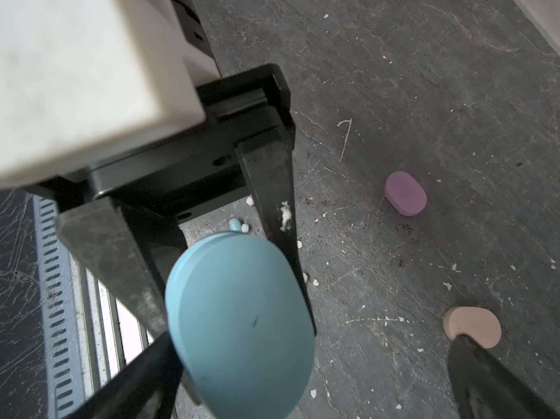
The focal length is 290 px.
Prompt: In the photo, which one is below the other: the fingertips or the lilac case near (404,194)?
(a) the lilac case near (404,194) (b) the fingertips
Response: b

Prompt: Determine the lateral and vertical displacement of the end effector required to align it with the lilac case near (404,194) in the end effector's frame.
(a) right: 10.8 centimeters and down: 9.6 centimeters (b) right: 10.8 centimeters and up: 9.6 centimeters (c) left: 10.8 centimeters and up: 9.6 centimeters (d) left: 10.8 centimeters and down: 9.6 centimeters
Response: a

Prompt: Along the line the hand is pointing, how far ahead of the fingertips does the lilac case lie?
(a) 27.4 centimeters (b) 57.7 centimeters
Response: a

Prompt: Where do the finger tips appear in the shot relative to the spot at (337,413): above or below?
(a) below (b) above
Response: b

